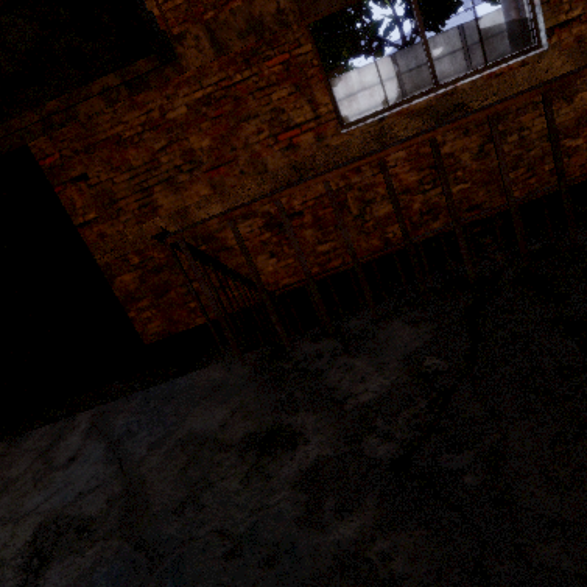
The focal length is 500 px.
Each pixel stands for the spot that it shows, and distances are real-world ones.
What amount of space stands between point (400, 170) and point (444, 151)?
59cm

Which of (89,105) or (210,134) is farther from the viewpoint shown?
(210,134)

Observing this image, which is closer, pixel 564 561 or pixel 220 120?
pixel 564 561

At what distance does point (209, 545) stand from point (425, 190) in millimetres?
5662

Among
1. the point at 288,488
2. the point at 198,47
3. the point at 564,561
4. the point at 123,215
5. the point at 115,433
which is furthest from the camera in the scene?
the point at 123,215

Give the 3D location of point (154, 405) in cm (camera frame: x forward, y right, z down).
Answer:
(268, -75, 59)

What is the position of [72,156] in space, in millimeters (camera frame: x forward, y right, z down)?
(6020, -2822, -1750)

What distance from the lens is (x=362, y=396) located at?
7.12ft

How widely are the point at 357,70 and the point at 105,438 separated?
21246mm

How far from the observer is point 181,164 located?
6.18 meters

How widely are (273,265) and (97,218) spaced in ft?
8.05

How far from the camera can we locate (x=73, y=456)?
2552 mm

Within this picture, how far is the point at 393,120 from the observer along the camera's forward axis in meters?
6.15

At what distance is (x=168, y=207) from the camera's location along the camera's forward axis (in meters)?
6.42

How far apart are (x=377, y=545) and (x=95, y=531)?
117cm

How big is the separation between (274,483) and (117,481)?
2.62ft

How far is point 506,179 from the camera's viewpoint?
2.33 metres

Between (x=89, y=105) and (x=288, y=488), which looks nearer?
(x=288, y=488)

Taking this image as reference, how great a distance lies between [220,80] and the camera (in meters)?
5.76

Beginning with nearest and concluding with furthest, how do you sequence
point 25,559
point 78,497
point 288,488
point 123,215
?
1. point 288,488
2. point 25,559
3. point 78,497
4. point 123,215

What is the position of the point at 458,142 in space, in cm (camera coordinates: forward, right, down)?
(634, 208, -194)

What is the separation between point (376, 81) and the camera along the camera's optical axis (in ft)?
69.1

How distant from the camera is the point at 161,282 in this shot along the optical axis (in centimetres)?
691
